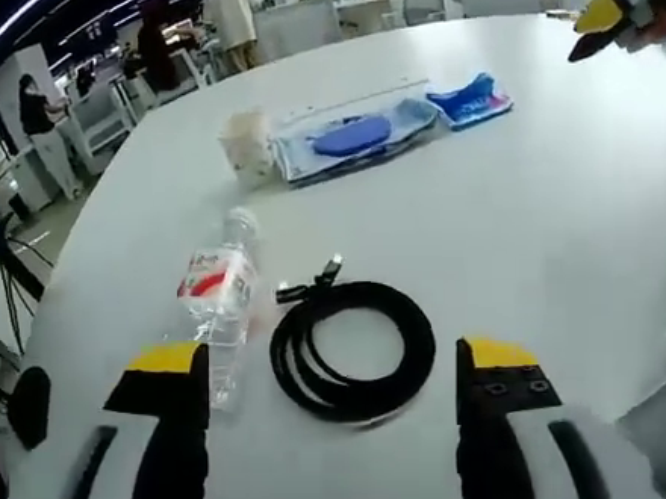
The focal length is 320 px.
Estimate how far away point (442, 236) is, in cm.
25.4
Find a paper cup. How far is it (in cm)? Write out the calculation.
Location: (242, 138)
Opposite edges: (226, 153), (268, 147)
Apparent size = sqrt((268 - 226)**2 + (153 - 147)**2) = 42 px
Actual size ~ 5.4 cm
Distance from the camera = focal length * actual size / apparent size = 320 * 5.4 / 42 = 41.1 cm
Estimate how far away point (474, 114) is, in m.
0.391
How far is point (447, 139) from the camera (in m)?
0.367
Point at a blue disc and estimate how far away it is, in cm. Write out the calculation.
Location: (364, 132)
Opposite edges: (317, 151), (389, 124)
Apparent size = sqrt((389 - 317)**2 + (151 - 124)**2) = 77 px
Actual size ~ 10.0 cm
Distance from the camera = focal length * actual size / apparent size = 320 * 10.0 / 77 = 41.6 cm
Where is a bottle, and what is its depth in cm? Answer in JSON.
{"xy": [217, 291], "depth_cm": 20.8}
